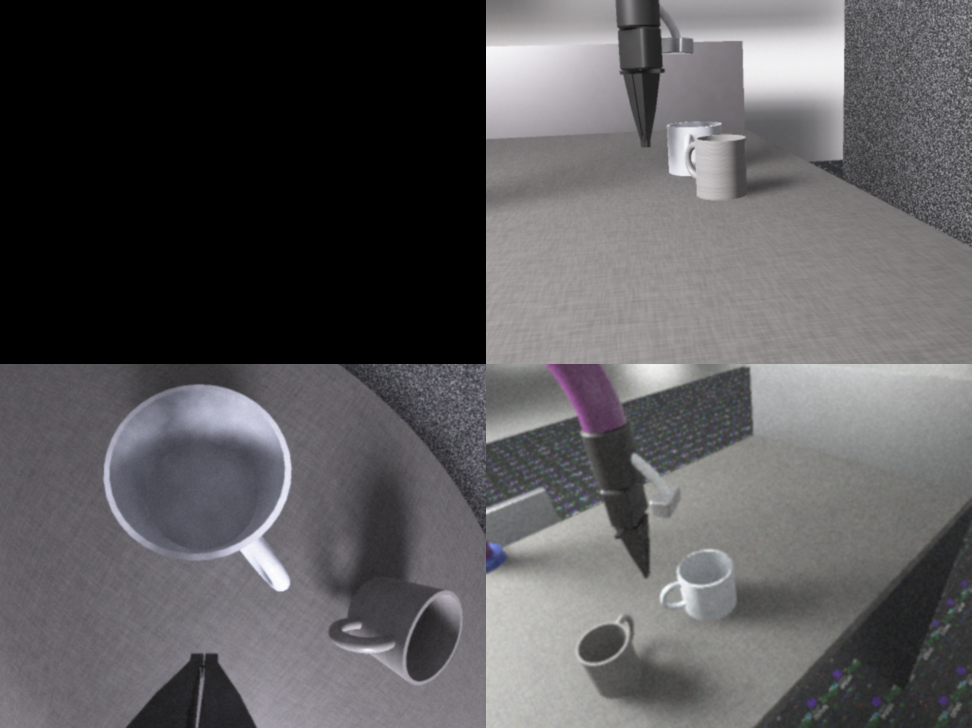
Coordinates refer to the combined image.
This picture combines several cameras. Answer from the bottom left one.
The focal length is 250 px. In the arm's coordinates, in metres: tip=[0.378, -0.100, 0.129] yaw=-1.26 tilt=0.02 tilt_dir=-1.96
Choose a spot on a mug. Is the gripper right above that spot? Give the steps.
Mug: pixel (200, 476)
Spot straight below the gripper: (206, 629)
Offset right in the picture ≈ -0.002 m
Offset up in the picture ≈ 0.117 m
Picture right, in the arm's axes = (cos(yaw), sin(yaw)) = (cos(-1.26), sin(-1.26)) = (0.306, -0.952)
Picture up, in the arm's axes = (-sin(yaw), cos(yaw)) = (0.952, 0.306)
Move = offset right × picture right + offset up × picture up = -0.002 × (0.306, -0.952) + 0.117 × (0.952, 0.306) = (0.111, 0.038) m
Target = tip + move = (0.378, -0.100) + (0.111, 0.038) = (0.489, -0.062) m
Length of the move = √(0.111² + 0.038²) = 0.117 m
Lined up (within 0.02 m)? 0.117 ≥ 0.02, so no
